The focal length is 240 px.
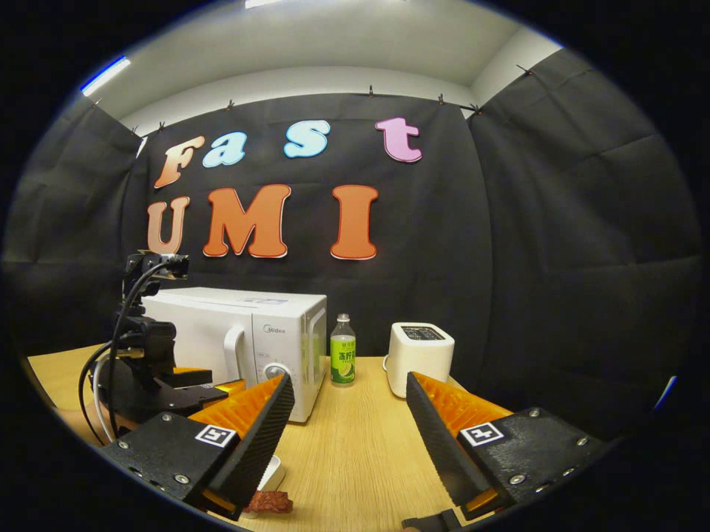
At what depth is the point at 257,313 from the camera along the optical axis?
317 millimetres

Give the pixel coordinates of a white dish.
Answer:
[273,473]

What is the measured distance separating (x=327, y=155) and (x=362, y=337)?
73.9 centimetres

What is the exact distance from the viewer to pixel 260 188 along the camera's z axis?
2.486 feet

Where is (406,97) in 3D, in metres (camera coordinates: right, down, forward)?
(0.251, -0.914, 0.831)

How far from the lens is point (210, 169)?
760mm

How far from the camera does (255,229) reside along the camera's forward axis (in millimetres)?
749

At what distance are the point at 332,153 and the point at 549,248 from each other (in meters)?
0.832

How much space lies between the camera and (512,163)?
68.1cm

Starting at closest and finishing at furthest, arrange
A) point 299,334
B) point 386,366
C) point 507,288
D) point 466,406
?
point 466,406, point 299,334, point 386,366, point 507,288

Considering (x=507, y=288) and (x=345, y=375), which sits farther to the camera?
(x=507, y=288)

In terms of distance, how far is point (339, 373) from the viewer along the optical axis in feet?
1.608

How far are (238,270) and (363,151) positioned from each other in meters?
0.661

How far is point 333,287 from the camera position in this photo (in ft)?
2.481

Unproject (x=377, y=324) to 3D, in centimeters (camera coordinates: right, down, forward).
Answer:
(7.5, 21.6, 75.3)

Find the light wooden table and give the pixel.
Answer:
(354, 458)

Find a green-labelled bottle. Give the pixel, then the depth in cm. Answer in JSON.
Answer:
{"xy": [341, 360], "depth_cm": 49.0}

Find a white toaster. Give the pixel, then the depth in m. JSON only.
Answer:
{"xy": [419, 356], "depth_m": 0.409}

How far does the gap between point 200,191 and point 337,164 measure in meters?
0.558

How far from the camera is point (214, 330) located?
0.311 meters

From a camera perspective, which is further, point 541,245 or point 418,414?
point 541,245
